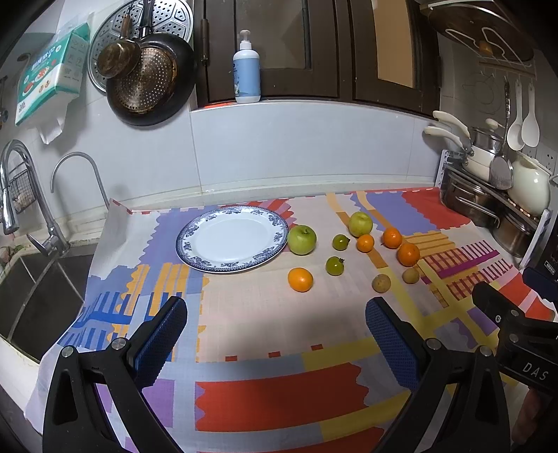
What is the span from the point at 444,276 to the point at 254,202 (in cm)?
44.4

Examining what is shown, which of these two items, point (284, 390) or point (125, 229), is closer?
point (284, 390)

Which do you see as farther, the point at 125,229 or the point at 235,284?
the point at 125,229

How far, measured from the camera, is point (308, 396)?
0.556 feet

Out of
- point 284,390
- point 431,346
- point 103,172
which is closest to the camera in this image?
point 431,346

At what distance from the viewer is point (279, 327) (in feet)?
0.81

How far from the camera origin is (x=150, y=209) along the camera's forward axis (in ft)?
1.59

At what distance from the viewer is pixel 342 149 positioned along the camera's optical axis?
1.657 ft

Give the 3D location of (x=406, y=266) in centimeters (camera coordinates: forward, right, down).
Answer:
(32.3, 22.1, 6.6)

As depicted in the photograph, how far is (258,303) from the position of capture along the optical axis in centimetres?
28.1

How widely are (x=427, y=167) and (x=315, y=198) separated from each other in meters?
0.41

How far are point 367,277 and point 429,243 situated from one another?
0.20 meters

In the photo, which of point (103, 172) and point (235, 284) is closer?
point (235, 284)

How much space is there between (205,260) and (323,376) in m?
0.25

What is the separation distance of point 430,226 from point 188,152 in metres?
0.60

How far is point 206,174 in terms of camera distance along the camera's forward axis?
49.1cm

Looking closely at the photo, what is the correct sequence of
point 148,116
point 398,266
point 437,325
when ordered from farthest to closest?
point 148,116 → point 398,266 → point 437,325

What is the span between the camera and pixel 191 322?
0.826ft

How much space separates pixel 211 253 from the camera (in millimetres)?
372

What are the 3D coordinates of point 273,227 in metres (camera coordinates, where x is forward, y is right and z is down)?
(0.429, -0.012, 0.001)

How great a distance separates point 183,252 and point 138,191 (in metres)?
0.27

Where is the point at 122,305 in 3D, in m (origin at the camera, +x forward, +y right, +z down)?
(0.261, -0.249, 0.123)

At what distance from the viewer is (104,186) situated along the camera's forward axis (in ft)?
1.45
